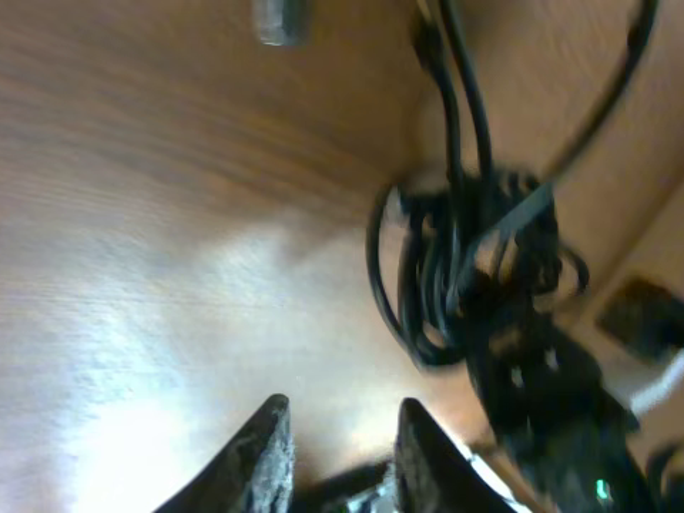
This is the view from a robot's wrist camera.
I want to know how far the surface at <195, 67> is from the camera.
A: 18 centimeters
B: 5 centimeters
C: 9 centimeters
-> A: 18 centimeters
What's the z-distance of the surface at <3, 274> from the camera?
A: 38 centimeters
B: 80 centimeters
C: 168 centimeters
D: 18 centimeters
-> D: 18 centimeters
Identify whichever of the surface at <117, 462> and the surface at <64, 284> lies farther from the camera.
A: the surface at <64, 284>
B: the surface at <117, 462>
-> B: the surface at <117, 462>
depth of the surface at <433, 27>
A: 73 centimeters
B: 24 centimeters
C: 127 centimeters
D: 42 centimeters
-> B: 24 centimeters
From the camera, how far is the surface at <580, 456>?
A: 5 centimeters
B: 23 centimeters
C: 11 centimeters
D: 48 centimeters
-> B: 23 centimeters
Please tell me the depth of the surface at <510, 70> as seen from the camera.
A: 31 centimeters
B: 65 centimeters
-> A: 31 centimeters
